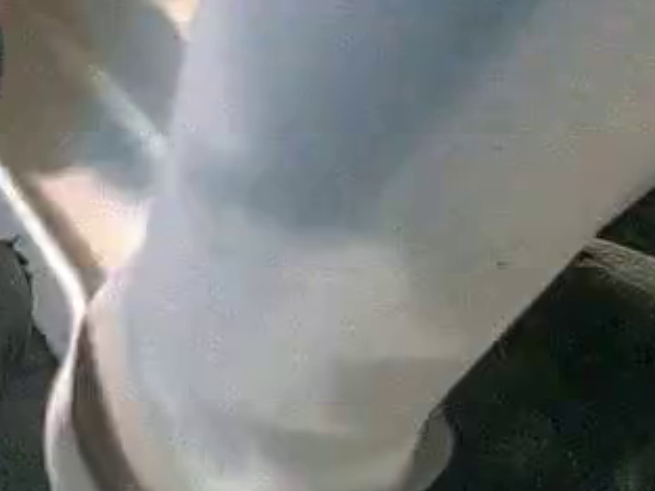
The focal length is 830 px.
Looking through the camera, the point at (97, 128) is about 211 millimetres away.
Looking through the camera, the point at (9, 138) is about 201 millimetres away.
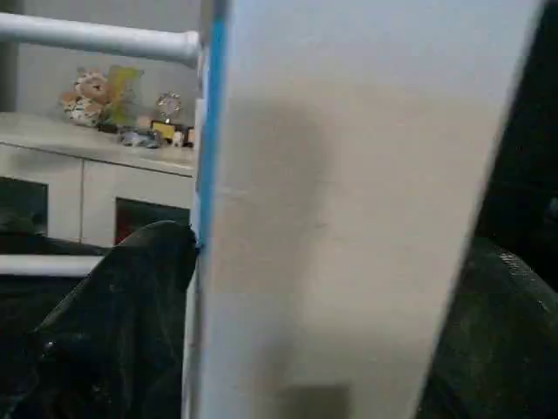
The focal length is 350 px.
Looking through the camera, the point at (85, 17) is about 875 millimetres away.
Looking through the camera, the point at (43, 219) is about 652 millimetres away.
